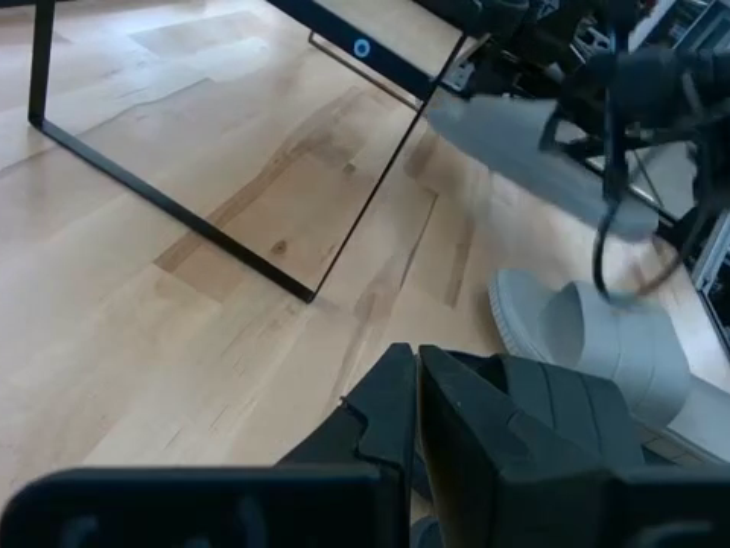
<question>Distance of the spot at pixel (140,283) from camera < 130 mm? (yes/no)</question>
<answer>no</answer>
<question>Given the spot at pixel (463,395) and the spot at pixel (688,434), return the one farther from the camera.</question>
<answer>the spot at pixel (688,434)</answer>
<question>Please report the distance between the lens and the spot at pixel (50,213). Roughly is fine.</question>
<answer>288 mm</answer>
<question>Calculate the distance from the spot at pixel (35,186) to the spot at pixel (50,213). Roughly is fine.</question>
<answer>24 mm</answer>
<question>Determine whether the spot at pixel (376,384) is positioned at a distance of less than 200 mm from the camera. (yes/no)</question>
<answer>yes</answer>
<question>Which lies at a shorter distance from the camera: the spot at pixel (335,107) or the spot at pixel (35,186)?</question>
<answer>the spot at pixel (35,186)</answer>
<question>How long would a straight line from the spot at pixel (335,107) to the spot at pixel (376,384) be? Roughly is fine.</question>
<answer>493 mm</answer>
